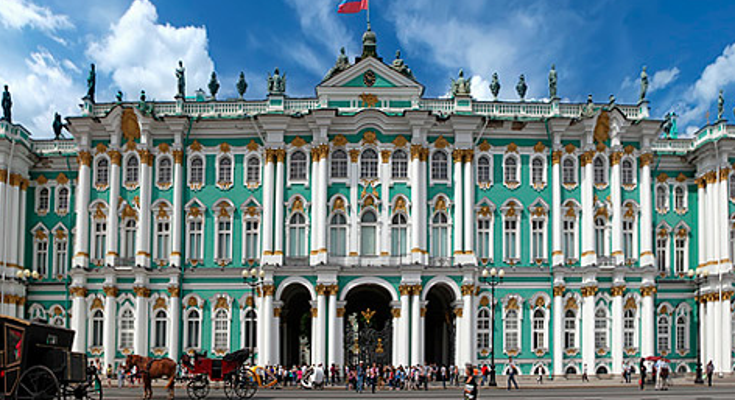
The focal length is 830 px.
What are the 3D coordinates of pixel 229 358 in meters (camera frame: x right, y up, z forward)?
(-5.06, -5.82, 30.33)

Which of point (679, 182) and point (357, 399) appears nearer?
point (357, 399)

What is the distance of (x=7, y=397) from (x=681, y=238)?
43135mm

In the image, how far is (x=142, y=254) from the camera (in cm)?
4765

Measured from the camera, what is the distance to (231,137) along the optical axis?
4923 centimetres

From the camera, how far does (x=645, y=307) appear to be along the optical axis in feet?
159

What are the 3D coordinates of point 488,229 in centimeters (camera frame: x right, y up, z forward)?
(708, -173, 4888)

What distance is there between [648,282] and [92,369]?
34897 millimetres

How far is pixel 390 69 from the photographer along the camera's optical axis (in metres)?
48.8

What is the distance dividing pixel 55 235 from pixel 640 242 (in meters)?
36.0

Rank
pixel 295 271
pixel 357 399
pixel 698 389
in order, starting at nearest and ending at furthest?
pixel 357 399
pixel 698 389
pixel 295 271

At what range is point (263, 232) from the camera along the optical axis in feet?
157

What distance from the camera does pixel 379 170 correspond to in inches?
1904

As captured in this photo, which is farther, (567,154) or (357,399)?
(567,154)

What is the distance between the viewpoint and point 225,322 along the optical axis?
48.0 metres

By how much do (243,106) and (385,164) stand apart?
9.31m

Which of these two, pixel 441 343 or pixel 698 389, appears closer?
pixel 698 389

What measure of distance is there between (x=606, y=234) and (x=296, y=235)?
18.3m

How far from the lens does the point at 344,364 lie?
158 ft

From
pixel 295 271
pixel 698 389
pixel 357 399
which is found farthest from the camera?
pixel 295 271

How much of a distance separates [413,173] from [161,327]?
17255mm

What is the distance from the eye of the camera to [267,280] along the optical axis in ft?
153

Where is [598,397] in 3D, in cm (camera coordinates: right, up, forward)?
(918, -786, 3339)
